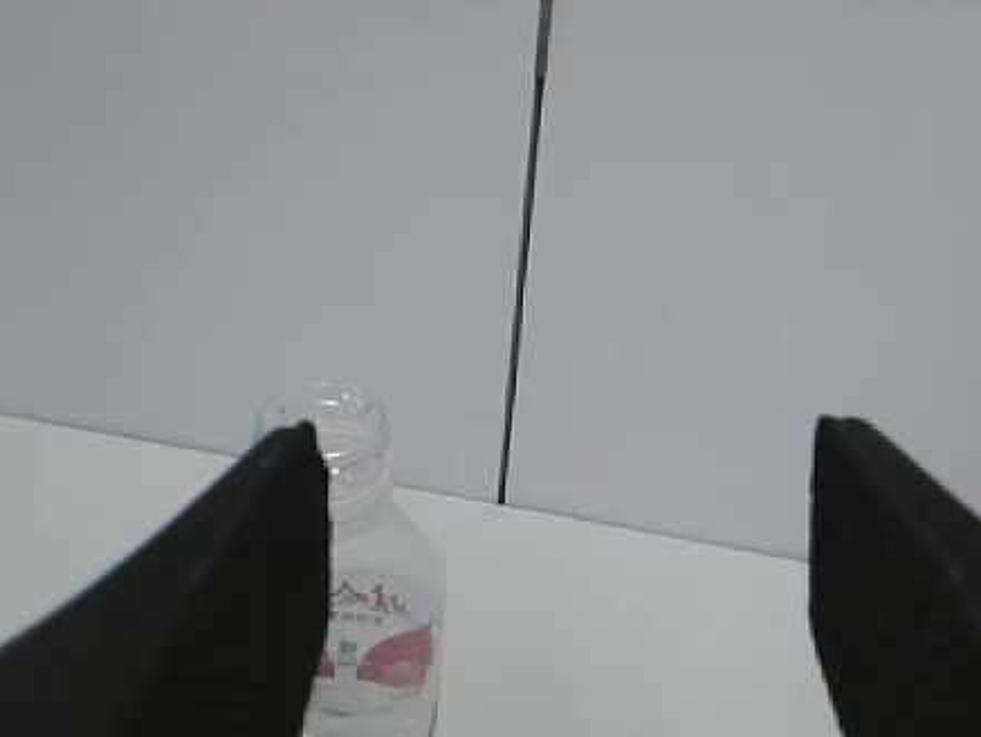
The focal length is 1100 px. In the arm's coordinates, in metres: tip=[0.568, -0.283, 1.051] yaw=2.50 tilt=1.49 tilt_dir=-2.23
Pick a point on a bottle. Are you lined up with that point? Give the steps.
Bottle: pixel (367, 645)
Spot straight below the gripper: below the image
Offset right in the image ≈ -0.021 m
Offset up in the image ≈ 0.092 m
Image right, in the arm's axes = (cos(yaw), sin(yaw)) = (cos(2.50), sin(2.50)) = (-0.801, 0.598)
Image up, in the arm's axes = (-sin(yaw), cos(yaw)) = (-0.598, -0.801)
Move = offset right * image right + offset up * image up = -0.021 * (-0.801, 0.598) + 0.092 * (-0.598, -0.801) = (-0.038, -0.086) m
Target = tip + move = (0.568, -0.283) + (-0.038, -0.086) = (0.530, -0.369) m
Length of the move = sqrt((-0.038)^2 + (-0.086)^2) = 0.094 m
Lined up (within 0.02 m)? 0.094 >= 0.02, so no
